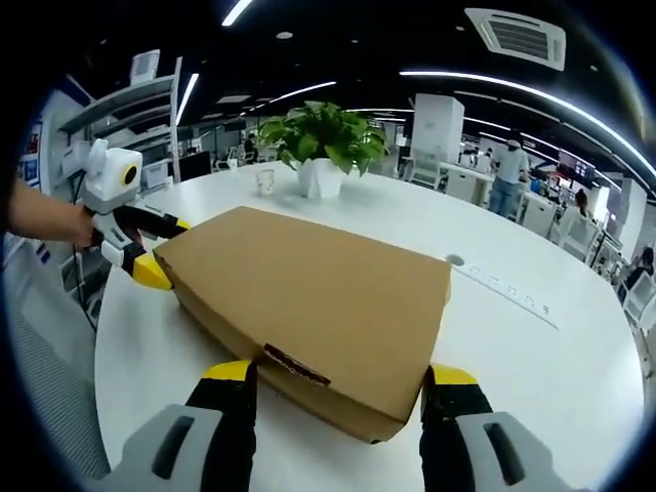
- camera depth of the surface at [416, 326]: 114 mm.
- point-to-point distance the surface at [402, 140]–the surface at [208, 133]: 5612 mm.
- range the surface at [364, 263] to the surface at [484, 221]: 660 mm.
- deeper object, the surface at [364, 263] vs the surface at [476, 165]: The surface at [476, 165].
